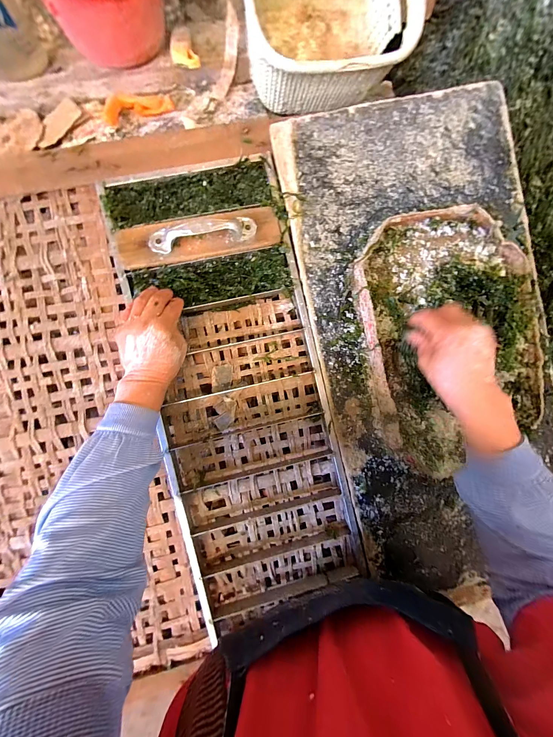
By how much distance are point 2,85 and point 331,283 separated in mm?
593

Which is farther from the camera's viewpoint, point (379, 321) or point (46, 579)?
point (379, 321)

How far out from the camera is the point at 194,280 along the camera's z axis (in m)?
0.367

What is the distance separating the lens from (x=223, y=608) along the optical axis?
38.9cm

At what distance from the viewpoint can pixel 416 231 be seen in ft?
1.198

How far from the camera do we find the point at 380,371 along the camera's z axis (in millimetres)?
348

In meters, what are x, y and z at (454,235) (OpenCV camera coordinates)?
(0.256, -0.191, 0.369)

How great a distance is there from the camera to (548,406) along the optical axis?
1.319ft

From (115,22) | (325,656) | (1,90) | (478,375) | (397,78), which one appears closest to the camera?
(325,656)

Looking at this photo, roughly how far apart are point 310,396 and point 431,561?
0.312 meters

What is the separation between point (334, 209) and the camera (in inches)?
14.32

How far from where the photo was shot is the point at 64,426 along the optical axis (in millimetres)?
364

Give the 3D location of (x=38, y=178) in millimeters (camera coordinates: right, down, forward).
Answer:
(-342, -274, 370)

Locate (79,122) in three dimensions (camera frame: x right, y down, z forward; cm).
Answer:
(-31.8, -39.9, 41.4)

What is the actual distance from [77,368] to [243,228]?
30.9 cm

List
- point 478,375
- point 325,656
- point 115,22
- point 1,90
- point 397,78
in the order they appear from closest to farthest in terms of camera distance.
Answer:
point 325,656 → point 478,375 → point 115,22 → point 1,90 → point 397,78

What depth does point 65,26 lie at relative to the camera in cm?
36.7

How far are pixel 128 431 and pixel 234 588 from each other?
0.309m

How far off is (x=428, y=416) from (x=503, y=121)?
44.7 cm

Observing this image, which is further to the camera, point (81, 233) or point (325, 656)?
point (81, 233)

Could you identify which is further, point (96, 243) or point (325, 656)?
point (96, 243)

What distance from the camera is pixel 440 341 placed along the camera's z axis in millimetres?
270

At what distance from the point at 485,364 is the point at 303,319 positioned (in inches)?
8.50
